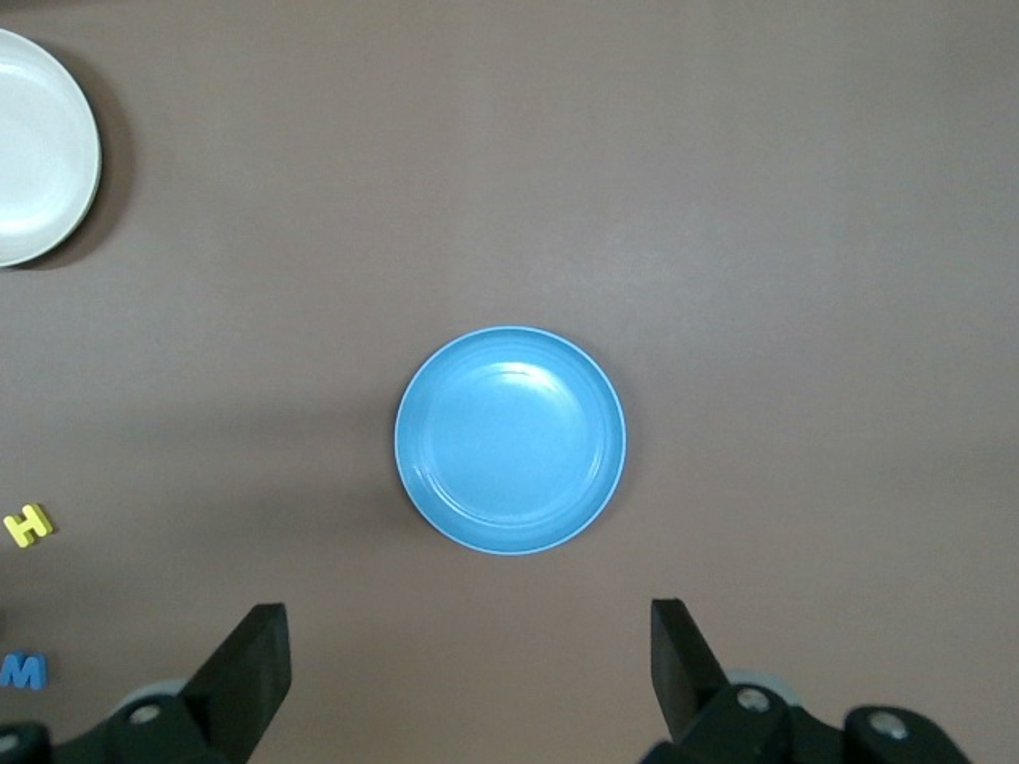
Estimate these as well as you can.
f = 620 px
Planning a pinch grasp: is the blue plate near column 510, row 440 narrower than the 10 centimetres finger gap?
no

Give the depth of the blue plate near column 510, row 440 relative to the camera. Report lengths in centimetres.
The blue plate near column 510, row 440 has a depth from the camera of 54.2 centimetres.

